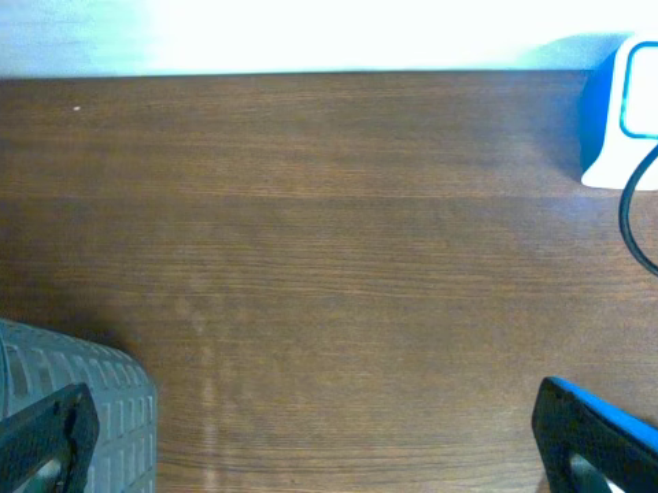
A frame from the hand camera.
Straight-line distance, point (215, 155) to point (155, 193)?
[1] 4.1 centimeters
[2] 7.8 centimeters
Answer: 2
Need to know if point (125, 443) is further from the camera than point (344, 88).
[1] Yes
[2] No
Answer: 2
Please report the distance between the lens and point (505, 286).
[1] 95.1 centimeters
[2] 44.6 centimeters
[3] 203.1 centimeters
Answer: 2
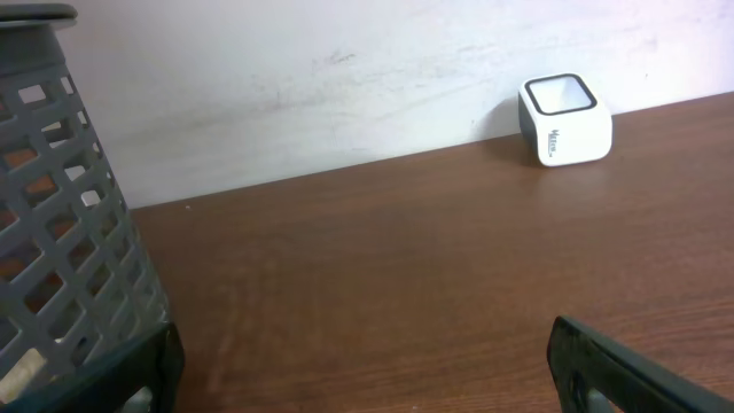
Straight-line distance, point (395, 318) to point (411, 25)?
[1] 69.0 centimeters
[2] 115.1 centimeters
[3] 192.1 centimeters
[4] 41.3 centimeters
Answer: 4
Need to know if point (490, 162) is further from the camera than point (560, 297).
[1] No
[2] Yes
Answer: 2
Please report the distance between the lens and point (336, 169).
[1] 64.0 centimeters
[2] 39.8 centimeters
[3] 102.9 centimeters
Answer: 1
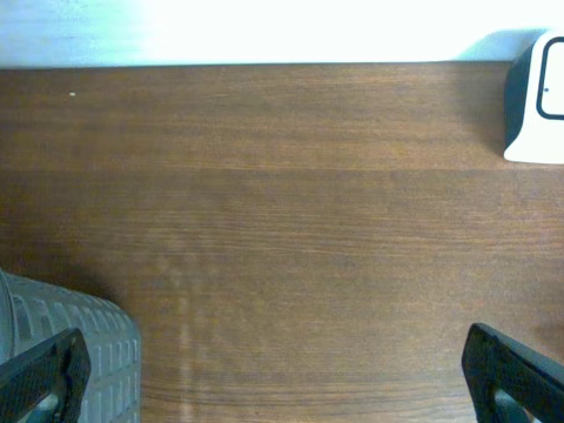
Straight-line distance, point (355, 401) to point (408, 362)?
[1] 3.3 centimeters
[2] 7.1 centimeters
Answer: 2
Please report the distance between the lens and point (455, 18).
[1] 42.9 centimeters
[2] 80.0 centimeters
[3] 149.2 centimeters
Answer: 1
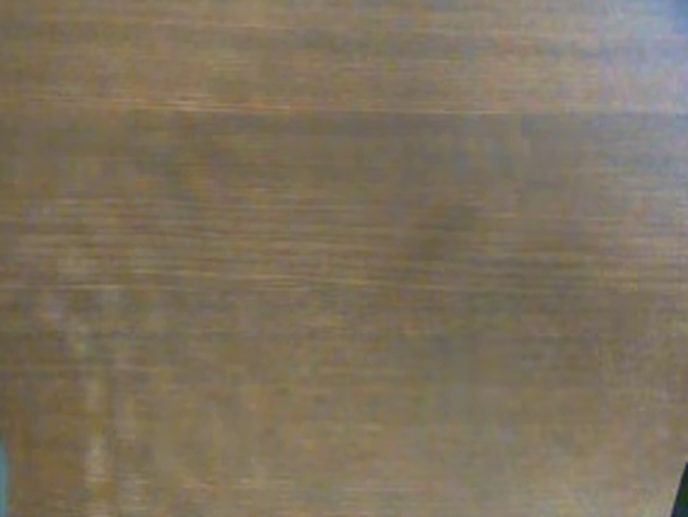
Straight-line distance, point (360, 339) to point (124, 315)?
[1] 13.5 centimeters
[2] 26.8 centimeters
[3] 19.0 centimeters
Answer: 1
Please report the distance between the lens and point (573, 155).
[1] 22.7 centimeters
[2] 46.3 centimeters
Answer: 2
